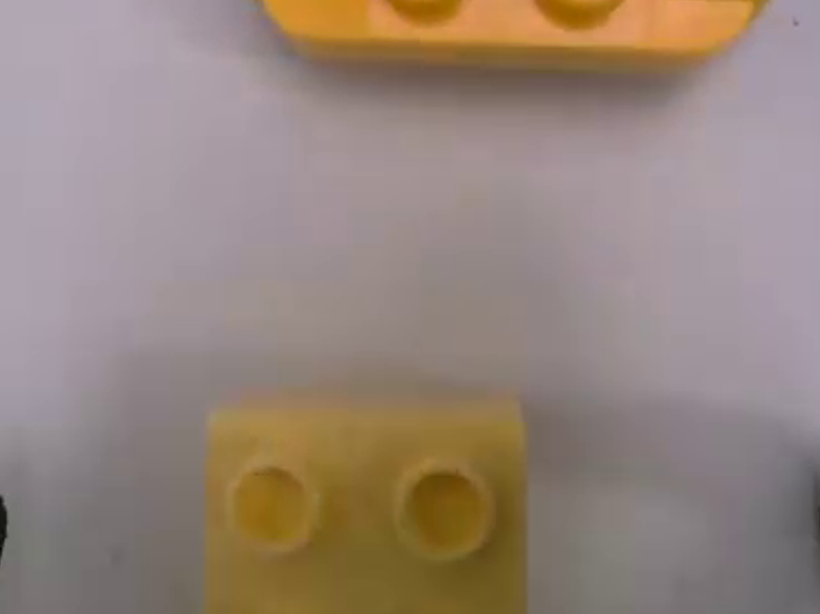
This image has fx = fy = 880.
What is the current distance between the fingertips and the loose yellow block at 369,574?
Estimated at 1.3 centimeters.
